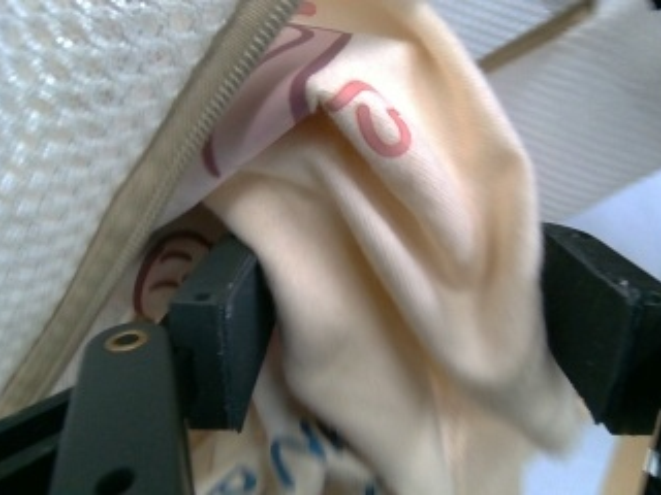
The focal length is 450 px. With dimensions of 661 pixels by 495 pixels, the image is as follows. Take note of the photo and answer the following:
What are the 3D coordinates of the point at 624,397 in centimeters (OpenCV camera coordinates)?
(4.7, 2.4, 6.9)

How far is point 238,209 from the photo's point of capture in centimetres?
9.3

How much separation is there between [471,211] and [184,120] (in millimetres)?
56

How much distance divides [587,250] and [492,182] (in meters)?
0.023

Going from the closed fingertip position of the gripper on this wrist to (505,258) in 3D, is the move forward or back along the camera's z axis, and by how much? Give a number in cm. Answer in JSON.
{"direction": "back", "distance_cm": 2.7}

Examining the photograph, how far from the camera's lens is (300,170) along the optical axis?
0.297 feet

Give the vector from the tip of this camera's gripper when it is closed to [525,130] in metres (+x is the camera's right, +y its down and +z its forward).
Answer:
(0.049, -0.041, 0.036)

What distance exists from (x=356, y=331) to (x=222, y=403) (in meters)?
0.030

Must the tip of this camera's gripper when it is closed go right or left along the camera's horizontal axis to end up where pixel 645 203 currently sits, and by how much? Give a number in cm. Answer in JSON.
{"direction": "right", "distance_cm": 18.5}

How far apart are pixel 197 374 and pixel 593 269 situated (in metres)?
0.071

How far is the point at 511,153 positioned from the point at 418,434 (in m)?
0.061

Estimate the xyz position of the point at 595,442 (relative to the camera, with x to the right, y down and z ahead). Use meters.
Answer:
(0.124, 0.092, 0.201)

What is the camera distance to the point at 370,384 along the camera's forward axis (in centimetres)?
9.4

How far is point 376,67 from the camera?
8.4 centimetres

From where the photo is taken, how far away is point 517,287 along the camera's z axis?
83 millimetres

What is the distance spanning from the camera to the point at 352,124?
0.080 metres

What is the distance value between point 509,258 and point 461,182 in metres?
0.017

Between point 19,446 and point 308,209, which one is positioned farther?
point 308,209

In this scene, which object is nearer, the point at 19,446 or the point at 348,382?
the point at 19,446

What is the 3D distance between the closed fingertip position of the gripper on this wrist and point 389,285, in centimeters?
2.5

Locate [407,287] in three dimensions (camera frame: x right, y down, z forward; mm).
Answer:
(15, 8, 85)

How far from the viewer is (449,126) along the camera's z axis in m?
0.086

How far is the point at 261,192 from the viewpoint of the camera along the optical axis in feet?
0.304

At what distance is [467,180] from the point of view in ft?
0.279

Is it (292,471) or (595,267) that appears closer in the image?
(595,267)
